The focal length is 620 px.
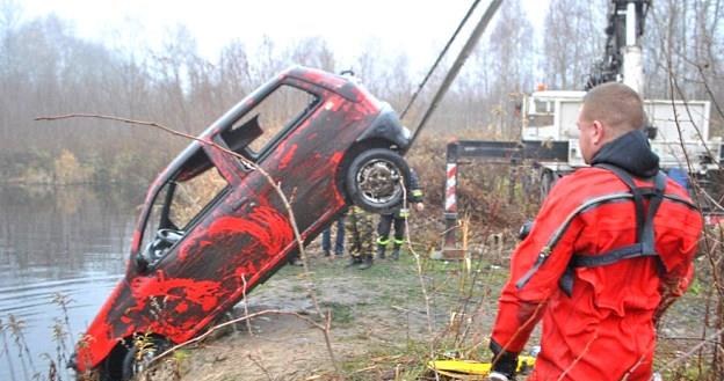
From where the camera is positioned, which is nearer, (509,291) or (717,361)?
(509,291)

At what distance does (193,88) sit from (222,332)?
24.5 metres

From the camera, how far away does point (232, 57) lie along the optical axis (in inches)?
986

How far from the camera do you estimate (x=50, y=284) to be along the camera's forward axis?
34.1 ft

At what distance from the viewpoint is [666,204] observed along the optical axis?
6.72 feet

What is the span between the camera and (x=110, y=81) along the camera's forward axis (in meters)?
49.5

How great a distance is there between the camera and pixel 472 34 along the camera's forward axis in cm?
560

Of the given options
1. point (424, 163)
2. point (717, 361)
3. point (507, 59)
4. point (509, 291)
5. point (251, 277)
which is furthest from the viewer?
point (507, 59)

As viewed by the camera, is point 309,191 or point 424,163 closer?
point 309,191

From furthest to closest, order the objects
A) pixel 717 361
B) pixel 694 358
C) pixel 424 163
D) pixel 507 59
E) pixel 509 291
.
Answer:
1. pixel 507 59
2. pixel 424 163
3. pixel 694 358
4. pixel 717 361
5. pixel 509 291

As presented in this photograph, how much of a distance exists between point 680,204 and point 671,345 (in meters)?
2.52

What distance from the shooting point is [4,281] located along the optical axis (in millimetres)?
10594

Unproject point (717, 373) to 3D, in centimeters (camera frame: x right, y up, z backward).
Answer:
(156, -80, -272)

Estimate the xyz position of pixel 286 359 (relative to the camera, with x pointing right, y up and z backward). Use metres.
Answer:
(-0.56, -1.24, -4.56)

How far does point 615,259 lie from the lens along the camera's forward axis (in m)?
1.99

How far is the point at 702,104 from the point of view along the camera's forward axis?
10219 mm

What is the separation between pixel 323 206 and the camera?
203 inches

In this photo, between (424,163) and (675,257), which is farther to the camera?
(424,163)

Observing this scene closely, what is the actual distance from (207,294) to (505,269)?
165 inches

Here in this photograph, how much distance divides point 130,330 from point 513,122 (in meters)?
11.5

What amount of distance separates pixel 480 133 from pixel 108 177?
87.6 ft

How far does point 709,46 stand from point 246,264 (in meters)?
3.69

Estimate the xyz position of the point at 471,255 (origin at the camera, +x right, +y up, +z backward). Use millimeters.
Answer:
(1033, -612, -5848)
